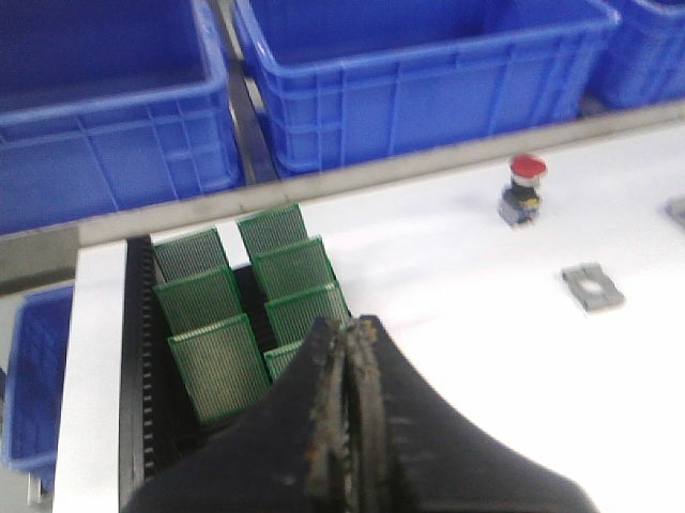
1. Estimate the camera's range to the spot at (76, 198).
0.564m
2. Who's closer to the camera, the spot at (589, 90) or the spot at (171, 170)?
The spot at (171, 170)
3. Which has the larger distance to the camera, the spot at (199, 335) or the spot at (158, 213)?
The spot at (158, 213)
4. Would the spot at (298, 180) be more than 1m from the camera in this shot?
No
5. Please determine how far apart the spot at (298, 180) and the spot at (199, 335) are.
0.283m
